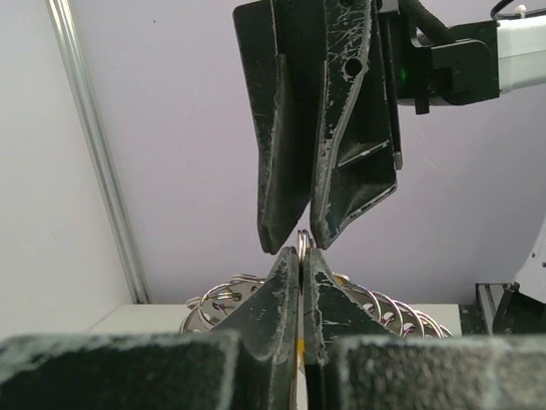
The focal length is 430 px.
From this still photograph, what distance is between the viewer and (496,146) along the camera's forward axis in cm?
69.2

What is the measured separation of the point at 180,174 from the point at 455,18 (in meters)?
0.580

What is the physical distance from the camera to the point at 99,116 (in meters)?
0.919

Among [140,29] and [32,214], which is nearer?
[32,214]

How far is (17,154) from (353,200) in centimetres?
74.0

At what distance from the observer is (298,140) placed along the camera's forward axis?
199 millimetres

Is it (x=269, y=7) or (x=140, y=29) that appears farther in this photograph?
(x=140, y=29)

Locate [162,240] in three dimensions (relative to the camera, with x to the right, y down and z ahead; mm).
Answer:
(-237, 76, 961)

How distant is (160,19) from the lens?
2.683 ft

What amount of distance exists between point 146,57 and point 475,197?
663 mm

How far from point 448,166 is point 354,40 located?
0.603 metres

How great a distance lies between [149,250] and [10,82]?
0.413 meters

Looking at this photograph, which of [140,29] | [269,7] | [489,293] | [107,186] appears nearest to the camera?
[269,7]

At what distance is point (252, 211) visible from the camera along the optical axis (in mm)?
873

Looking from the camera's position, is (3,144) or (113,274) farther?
(113,274)

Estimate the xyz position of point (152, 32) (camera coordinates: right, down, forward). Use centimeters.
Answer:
(-22.3, -32.3, 83.0)

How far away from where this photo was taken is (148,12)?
2.692 feet

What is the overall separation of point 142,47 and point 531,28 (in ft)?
2.323

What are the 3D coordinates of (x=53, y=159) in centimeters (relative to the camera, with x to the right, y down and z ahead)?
(-40.4, -8.4, 83.2)

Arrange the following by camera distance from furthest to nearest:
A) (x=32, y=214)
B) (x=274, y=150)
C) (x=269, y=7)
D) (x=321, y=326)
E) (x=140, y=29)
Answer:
(x=140, y=29) > (x=32, y=214) > (x=269, y=7) > (x=274, y=150) > (x=321, y=326)

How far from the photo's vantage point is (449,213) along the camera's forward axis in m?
0.748

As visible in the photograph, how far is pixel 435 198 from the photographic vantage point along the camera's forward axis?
0.749 meters

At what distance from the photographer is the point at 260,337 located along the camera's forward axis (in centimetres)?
7.6
